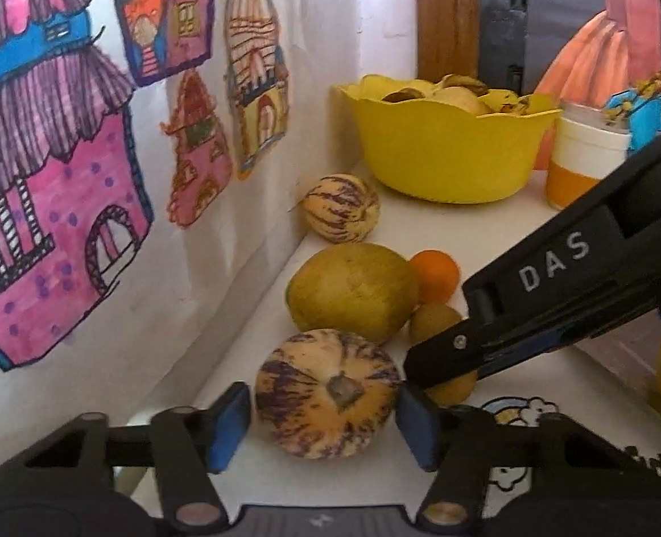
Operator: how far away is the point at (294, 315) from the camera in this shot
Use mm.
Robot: The depth is 195 mm.
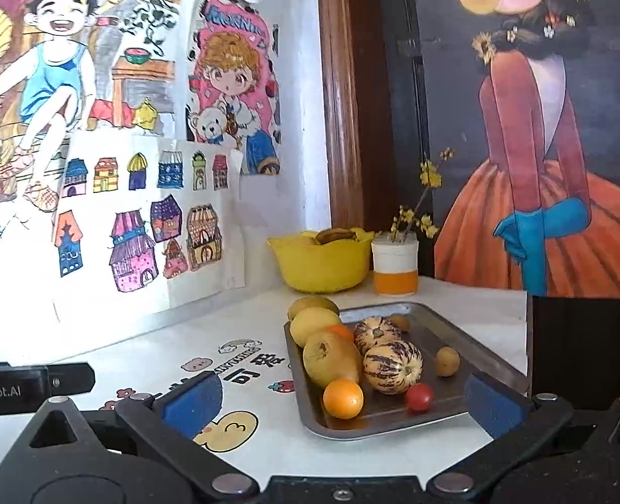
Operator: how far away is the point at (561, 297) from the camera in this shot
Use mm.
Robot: The depth is 803 mm.
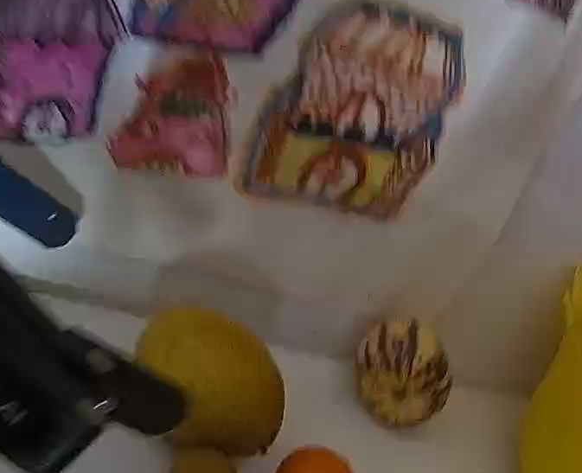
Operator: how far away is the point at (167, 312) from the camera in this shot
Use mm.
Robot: The depth is 257 mm.
